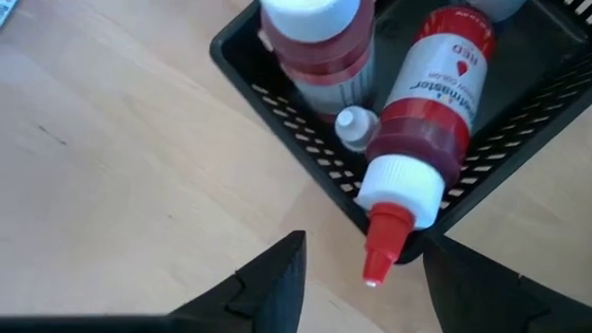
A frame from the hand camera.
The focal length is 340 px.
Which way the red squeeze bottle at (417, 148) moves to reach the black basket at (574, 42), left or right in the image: right.
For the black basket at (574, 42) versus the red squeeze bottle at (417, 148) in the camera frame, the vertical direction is up.
